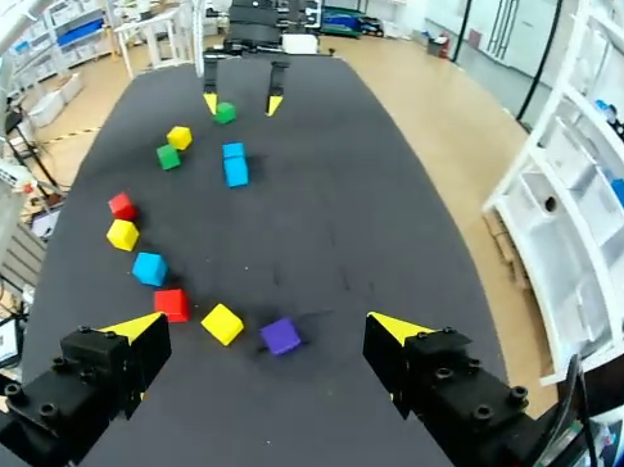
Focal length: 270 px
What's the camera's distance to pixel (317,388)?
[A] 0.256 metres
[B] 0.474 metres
[A] 0.256 metres
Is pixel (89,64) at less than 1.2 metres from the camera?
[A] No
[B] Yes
[A] No
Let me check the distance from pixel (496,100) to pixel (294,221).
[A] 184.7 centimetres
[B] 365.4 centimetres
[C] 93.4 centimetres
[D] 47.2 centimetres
[B] 365.4 centimetres
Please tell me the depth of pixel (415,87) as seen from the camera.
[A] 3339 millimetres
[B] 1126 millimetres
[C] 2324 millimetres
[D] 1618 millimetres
[C] 2324 millimetres
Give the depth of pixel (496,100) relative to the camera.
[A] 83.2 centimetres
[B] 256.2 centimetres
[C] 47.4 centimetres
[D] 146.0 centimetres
[B] 256.2 centimetres
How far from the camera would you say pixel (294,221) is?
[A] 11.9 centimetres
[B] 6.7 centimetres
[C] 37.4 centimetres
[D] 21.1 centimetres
[C] 37.4 centimetres
